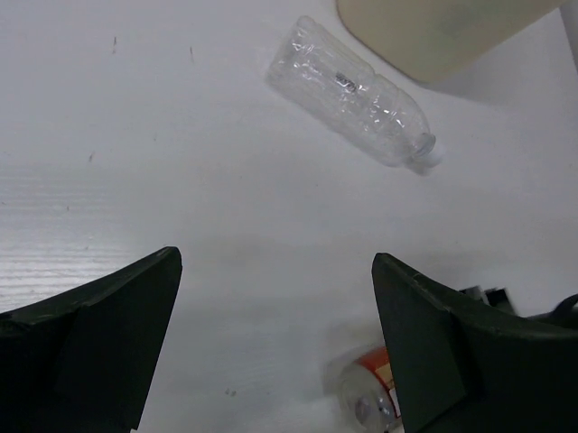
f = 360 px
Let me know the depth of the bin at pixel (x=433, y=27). 37.4 cm.
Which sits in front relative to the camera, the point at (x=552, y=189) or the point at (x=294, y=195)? The point at (x=294, y=195).
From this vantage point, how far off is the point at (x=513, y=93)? 54.9 cm.
